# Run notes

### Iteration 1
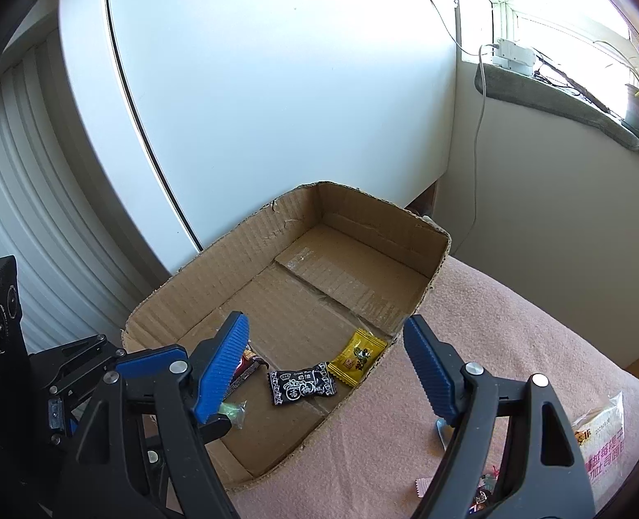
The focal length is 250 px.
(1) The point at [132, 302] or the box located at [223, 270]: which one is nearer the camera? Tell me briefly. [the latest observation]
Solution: The box located at [223, 270].
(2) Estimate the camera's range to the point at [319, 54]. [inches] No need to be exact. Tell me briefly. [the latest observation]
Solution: About 8 in from the camera.

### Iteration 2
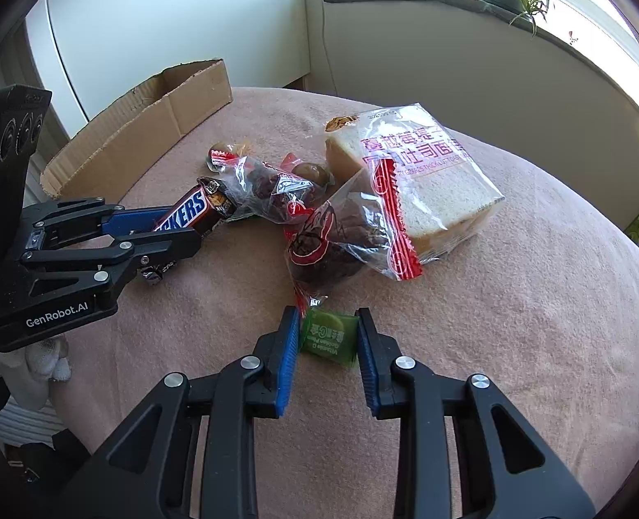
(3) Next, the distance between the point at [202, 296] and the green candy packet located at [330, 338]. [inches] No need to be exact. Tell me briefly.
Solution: Around 3 in.
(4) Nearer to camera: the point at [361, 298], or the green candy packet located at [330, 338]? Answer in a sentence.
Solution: It's the green candy packet located at [330, 338].

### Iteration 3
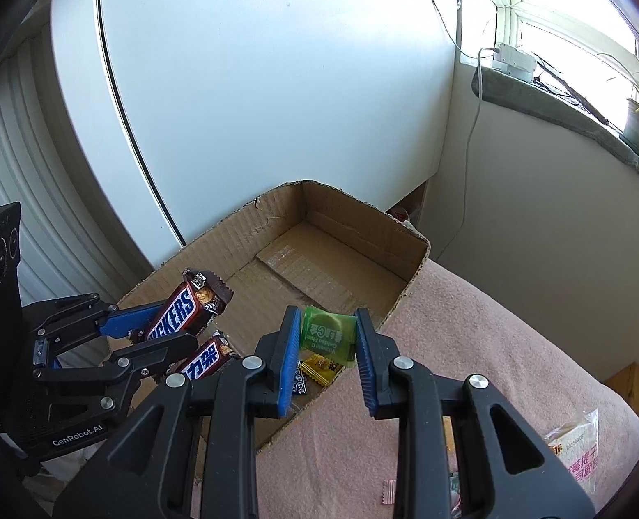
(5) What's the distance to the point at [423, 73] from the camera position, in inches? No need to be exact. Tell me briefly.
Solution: Approximately 13 in.
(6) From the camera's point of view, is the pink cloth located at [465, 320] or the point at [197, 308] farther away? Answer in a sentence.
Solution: The pink cloth located at [465, 320] is the farther one.
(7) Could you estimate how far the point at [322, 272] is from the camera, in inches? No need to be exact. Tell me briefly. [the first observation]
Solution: Depth: 10 in.
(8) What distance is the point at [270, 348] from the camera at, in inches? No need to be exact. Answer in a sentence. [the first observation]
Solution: The camera is 8 in from the point at [270, 348].

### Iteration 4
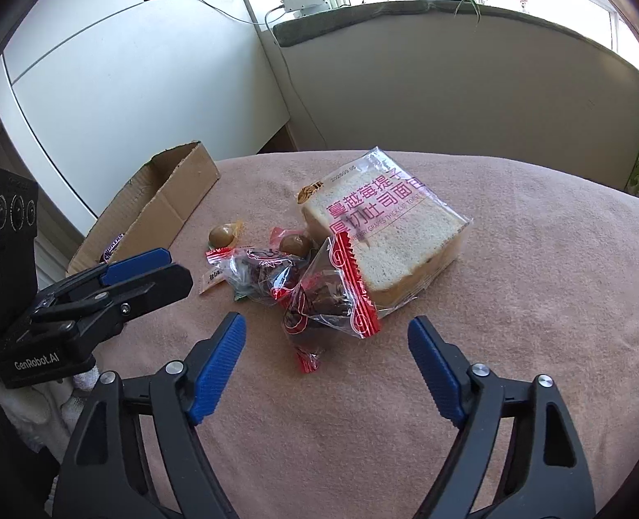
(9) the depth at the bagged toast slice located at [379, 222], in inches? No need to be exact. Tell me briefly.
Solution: 6 in, roughly.
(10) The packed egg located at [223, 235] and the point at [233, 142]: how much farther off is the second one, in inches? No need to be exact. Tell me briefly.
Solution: by 13 in
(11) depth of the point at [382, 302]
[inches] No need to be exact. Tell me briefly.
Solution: Depth: 6 in.
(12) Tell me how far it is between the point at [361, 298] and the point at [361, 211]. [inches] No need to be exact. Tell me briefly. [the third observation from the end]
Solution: Best guess: 2 in.
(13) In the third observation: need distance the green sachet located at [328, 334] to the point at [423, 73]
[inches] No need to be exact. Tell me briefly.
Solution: About 19 in, straight-line.
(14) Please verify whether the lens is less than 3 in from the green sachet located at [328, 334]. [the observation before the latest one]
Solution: No.
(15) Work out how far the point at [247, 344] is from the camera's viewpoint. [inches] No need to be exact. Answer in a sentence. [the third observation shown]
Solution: It's 8 in away.
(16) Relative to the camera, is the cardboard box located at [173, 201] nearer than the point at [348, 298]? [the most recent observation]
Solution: No.
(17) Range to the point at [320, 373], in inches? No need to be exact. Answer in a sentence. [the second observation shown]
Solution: The camera is 5 in from the point at [320, 373].
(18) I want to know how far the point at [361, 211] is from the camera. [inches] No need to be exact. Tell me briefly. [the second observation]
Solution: About 4 in from the camera.
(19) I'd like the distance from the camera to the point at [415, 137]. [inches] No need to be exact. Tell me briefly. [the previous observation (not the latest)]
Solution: Roughly 17 in.
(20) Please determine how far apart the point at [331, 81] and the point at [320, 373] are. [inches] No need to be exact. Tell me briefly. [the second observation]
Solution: ~30 in
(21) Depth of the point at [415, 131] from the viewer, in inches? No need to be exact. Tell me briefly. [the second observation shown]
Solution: Depth: 6 in.
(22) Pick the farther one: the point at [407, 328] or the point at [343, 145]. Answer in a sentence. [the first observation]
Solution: The more distant is the point at [343, 145].
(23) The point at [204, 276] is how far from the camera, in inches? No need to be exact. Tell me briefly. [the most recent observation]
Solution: 9 in.
